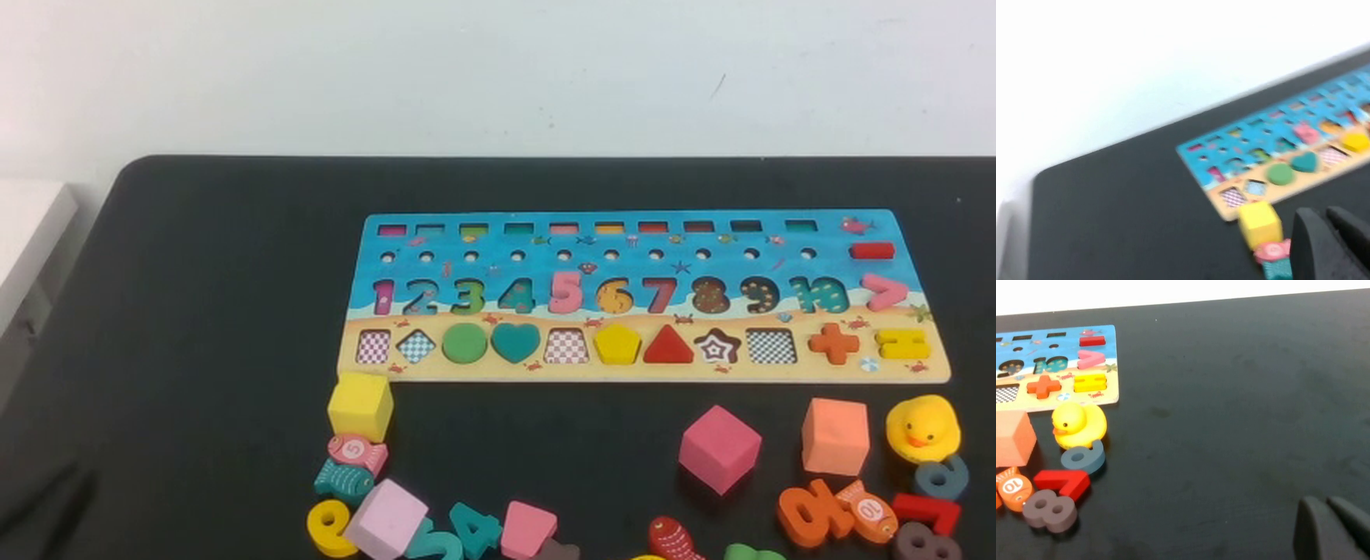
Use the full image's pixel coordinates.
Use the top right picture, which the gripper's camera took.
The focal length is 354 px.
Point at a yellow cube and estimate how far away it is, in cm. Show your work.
Position in the image: (1259, 221)
Opposite edges: (1253, 202), (1266, 242)
Span in pixels = √((1266 - 1253)² + (242 - 202)²) = 42 px
Physical span ≈ 4.6 cm
Depth = focal length × physical span / span in pixels = 354 × 4.6 / 42 = 38.8 cm
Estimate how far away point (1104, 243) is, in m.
0.456
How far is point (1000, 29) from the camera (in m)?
0.520
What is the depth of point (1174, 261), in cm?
41.1
